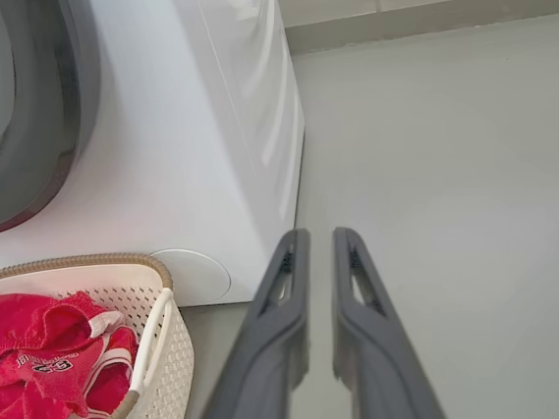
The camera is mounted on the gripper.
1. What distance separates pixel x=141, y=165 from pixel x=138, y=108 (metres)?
Approximately 0.068 metres.
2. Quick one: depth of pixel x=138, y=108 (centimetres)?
Somewhere near 45.7 centimetres.
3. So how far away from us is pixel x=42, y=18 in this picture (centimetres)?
The camera is 36.2 centimetres from pixel x=42, y=18.
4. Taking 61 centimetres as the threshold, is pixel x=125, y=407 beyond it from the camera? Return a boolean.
False
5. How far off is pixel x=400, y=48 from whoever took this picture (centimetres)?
118.2 centimetres or so.
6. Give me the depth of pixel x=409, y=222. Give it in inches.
Somewhere near 28.9 inches.
